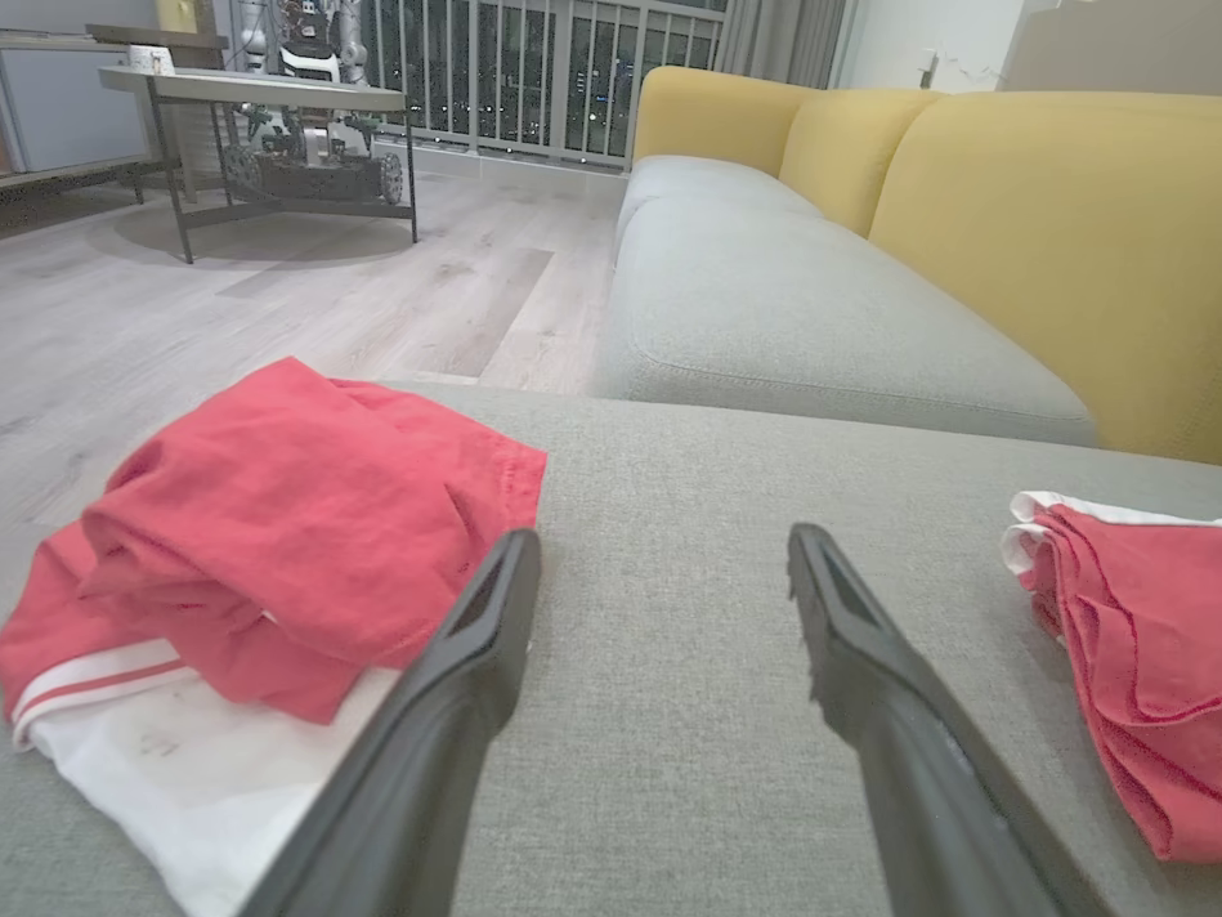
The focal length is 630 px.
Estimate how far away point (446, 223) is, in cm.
230.2
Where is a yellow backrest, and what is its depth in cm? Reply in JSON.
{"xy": [1217, 249], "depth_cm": 59.7}
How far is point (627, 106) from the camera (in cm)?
311.2
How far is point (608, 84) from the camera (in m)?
3.062
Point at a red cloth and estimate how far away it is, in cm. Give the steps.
Location: (278, 545)
Edges: (138, 448), (359, 670)
Span in the image = √((359 − 138)² + (670 − 448)²) = 313 px
Actual span ≈ 10.0 cm
Distance from the camera = focal length × actual span ÷ span in the image = 630 × 10.0 ÷ 313 = 20.1 cm
